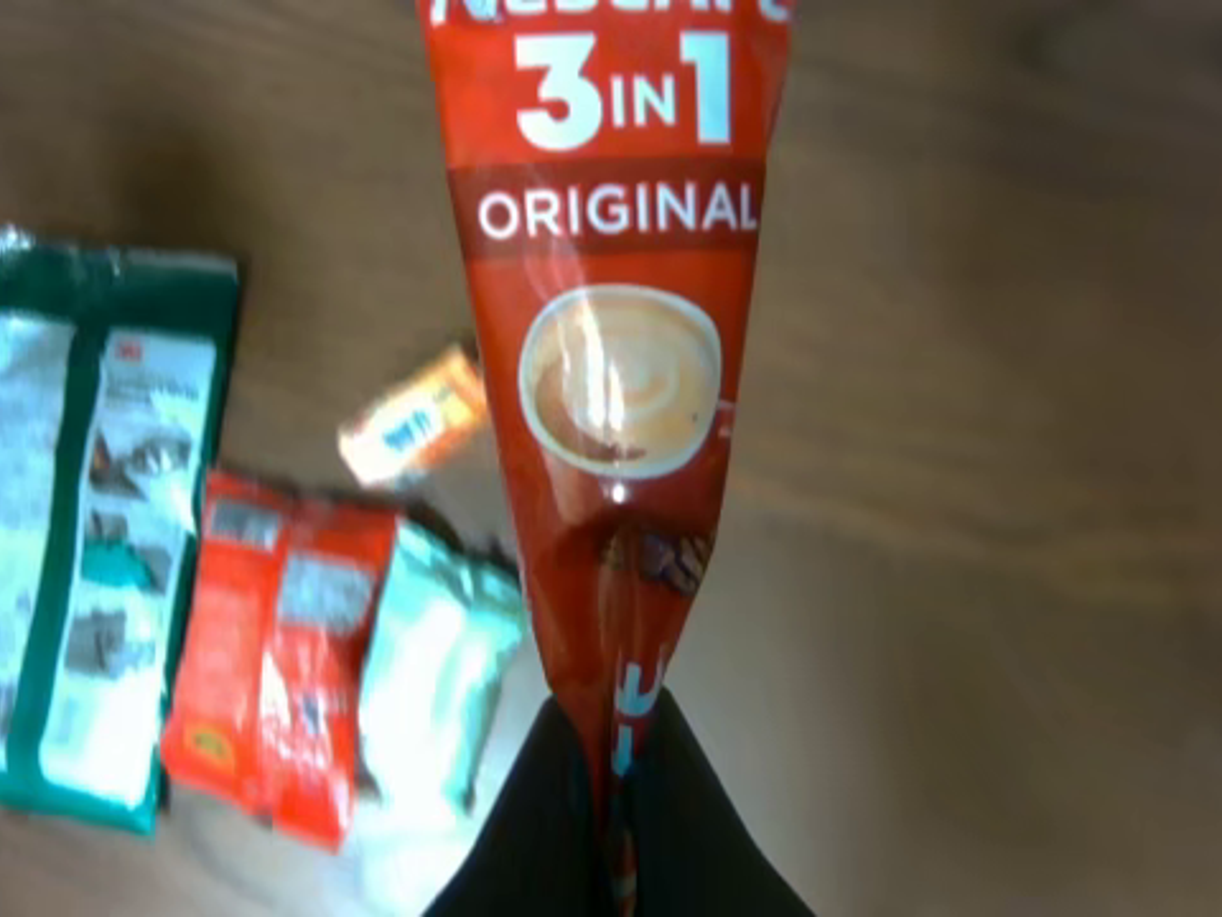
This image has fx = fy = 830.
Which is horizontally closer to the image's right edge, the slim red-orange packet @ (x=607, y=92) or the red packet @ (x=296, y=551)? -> the slim red-orange packet
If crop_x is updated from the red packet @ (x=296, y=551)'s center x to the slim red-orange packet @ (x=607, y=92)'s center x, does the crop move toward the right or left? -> right
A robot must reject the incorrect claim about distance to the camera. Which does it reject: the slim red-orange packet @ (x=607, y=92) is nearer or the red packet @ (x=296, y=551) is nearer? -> the red packet is nearer
